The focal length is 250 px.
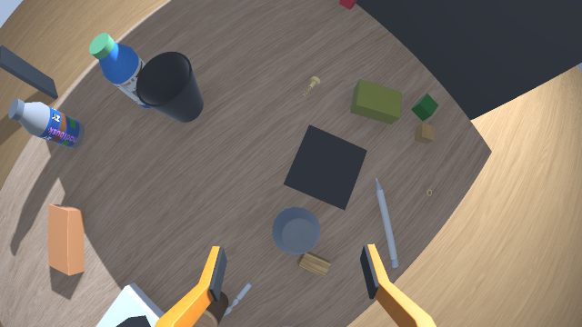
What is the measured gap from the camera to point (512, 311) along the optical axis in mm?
1149

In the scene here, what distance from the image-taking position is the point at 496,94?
0.479 metres

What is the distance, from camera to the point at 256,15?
383 millimetres

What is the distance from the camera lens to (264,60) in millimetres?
368

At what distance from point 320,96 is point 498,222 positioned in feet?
5.676

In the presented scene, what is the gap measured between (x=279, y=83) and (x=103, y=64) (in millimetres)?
251

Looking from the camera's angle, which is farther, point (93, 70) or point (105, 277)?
point (93, 70)

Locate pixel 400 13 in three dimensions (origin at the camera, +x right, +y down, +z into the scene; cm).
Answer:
(31.2, -42.8, 56.9)

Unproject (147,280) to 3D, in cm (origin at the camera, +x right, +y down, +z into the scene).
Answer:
(-21.6, 17.6, 30.3)

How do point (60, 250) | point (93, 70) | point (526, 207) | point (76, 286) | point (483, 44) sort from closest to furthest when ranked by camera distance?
point (60, 250)
point (76, 286)
point (93, 70)
point (483, 44)
point (526, 207)

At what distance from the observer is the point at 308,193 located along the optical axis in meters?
0.334

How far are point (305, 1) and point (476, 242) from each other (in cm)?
165.1

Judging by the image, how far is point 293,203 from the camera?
13.15 inches

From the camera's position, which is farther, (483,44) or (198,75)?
(483,44)

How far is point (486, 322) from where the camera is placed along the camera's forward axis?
1.135 meters

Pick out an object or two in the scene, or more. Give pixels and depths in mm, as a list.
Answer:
- bottle (296, 230): 207 mm
- block (314, 263): 296 mm
- pen (386, 225): 326 mm
- bolt (314, 82): 354 mm
- cylinder (213, 312): 241 mm
- tile (326, 167): 340 mm

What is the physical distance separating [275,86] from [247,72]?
50 millimetres

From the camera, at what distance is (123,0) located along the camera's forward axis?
4.612 feet
